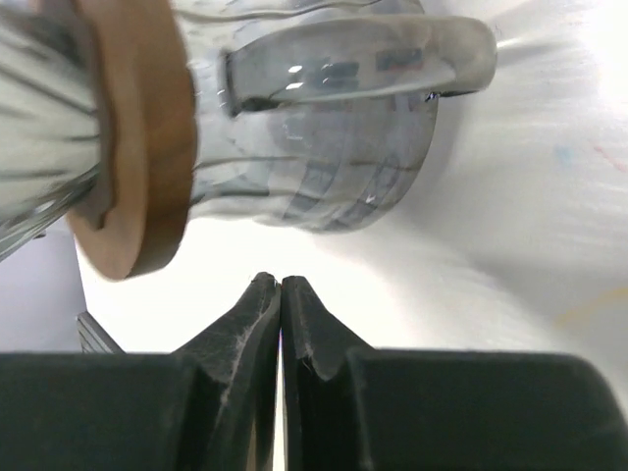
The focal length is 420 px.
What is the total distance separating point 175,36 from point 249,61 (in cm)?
1.9

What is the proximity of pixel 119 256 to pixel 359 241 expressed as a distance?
0.360 feet

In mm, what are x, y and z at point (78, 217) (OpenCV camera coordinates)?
(-79, -6, 136)

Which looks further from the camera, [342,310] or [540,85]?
[342,310]

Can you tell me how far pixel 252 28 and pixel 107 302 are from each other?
515 millimetres

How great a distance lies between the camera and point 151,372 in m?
0.034

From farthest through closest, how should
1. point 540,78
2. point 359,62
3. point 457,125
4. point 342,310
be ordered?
point 342,310
point 457,125
point 540,78
point 359,62

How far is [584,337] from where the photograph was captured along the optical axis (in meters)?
0.138

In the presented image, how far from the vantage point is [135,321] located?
0.464 meters

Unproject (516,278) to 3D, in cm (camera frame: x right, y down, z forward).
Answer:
(6.9, 1.5, 14.9)

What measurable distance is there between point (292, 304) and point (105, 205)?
0.195 ft

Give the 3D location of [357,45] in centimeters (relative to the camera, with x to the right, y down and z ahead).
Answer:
(1.1, -4.8, 10.7)

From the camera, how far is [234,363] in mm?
73

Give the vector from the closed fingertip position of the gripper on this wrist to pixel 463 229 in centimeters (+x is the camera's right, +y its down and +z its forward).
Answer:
(6.7, -2.0, 1.1)

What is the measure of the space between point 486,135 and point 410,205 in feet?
0.131

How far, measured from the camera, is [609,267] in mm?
129

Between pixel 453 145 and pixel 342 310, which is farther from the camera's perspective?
pixel 342 310

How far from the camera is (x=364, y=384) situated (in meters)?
0.037

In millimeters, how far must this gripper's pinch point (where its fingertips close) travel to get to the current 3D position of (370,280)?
62

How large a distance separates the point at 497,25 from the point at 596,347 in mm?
106

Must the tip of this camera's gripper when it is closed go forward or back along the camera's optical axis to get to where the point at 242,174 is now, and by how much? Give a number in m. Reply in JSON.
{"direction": "back", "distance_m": 0.031}

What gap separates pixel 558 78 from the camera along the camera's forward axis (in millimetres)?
128

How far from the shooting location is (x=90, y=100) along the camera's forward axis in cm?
10.2

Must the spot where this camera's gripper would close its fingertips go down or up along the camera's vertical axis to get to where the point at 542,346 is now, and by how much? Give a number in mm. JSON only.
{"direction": "down", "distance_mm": 20}

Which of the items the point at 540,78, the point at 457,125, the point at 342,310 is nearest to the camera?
the point at 540,78

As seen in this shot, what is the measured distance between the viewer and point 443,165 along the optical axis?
0.526 ft

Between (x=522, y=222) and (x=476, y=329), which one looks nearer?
(x=522, y=222)
